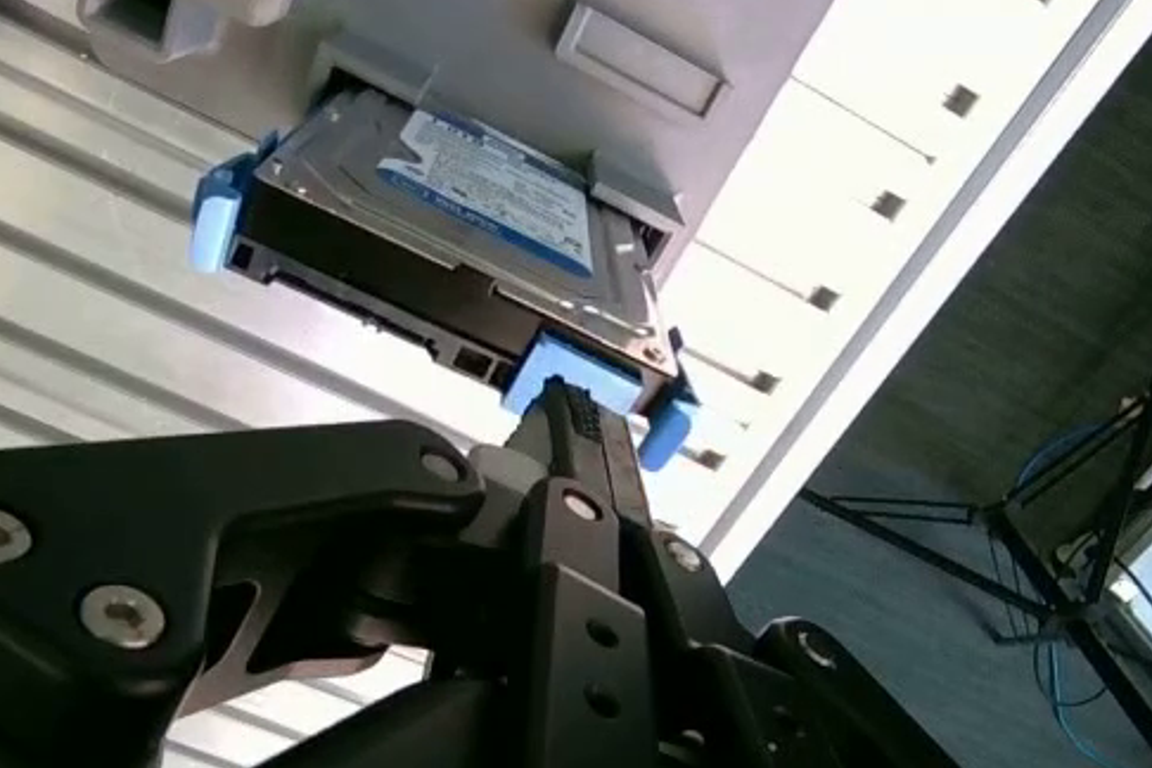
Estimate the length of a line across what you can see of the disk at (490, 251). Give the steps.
Real size ≈ 9.8 cm
Edges: (270, 159), (657, 321)
Size in the image = √((657 - 270)² + (321 - 159)²) = 420 px
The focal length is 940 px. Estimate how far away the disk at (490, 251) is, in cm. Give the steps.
Depth = focal length · real size / size in the image = 940 · 9.8 / 420 = 21.9 cm
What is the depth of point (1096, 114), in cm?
105.6
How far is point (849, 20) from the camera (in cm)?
30.7
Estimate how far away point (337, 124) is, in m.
0.239
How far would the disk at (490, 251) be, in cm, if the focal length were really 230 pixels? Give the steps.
Depth = focal length · real size / size in the image = 230 · 9.8 / 420 = 5.4 cm
